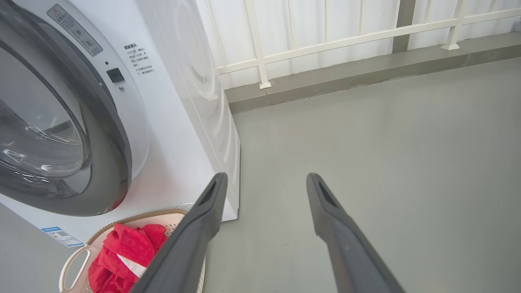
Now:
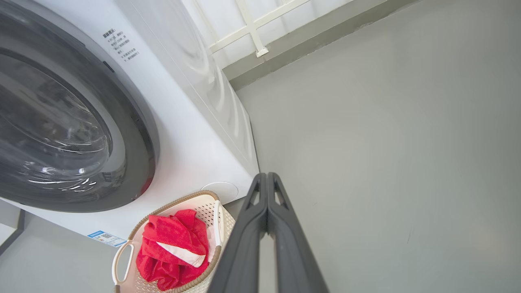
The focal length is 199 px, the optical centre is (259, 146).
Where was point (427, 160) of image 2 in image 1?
[396, 223]
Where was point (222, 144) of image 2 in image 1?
[209, 168]
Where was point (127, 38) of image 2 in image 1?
[146, 55]
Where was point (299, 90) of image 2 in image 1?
[292, 129]
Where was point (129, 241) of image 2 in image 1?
[87, 246]
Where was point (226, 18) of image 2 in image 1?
[239, 47]
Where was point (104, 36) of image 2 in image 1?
[125, 48]
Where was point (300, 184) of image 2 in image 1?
[275, 222]
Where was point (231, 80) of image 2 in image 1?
[231, 103]
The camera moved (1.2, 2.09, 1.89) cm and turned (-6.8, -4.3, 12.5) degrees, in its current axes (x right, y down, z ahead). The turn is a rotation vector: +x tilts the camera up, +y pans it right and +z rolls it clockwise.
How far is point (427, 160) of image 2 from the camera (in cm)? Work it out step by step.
In image 1: (396, 223)
Lens distortion: small
With the camera's turn undone = (396, 223) rotated by (6.8, 4.3, -12.5) degrees = (426, 167)
Disparity in y = 167 - 160 = 7 px, too small to triangulate
Estimated depth ≈ 45.8 cm
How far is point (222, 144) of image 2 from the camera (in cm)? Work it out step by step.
In image 1: (209, 168)
Lens distortion: small
With the camera's turn undone = (209, 168) rotated by (6.8, 4.3, -12.5) degrees = (228, 153)
Disparity in y = 153 - 144 = 9 px, too small to triangulate
Estimated depth ≈ 46.4 cm
